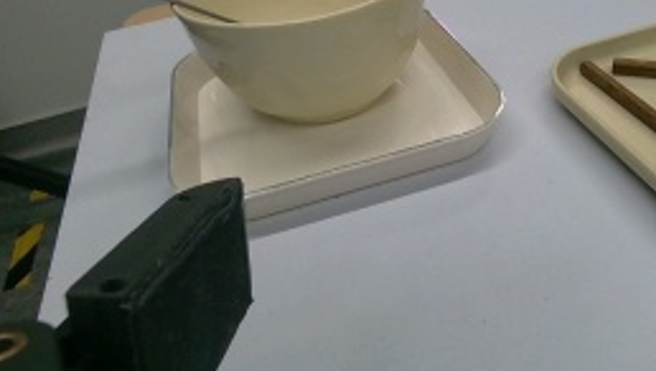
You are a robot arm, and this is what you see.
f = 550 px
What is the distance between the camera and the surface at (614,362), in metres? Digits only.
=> 0.155
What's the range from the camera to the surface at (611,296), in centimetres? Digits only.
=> 17.1
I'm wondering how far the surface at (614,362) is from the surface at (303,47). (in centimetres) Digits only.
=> 15.9
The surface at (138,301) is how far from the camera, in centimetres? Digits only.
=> 6.6
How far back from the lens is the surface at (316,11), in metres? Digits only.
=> 0.318
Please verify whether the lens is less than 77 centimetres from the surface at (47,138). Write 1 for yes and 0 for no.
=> 0
